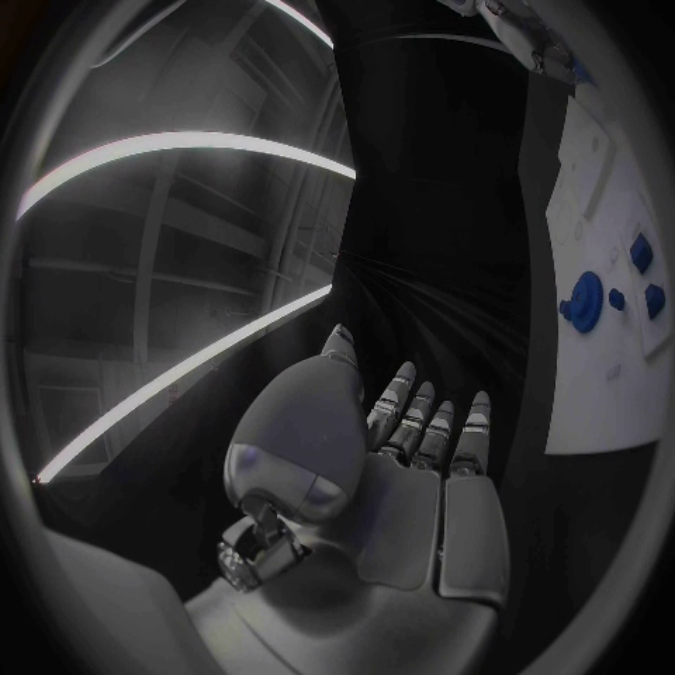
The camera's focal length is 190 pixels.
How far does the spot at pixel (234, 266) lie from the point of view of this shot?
210.6 cm.

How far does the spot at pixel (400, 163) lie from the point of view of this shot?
107.2 cm.

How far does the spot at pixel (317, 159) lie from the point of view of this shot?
151.7 cm.

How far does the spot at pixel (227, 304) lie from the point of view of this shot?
225.7 cm.

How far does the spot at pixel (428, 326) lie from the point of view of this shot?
98.5 cm.

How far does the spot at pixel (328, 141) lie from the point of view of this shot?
228.4 cm.

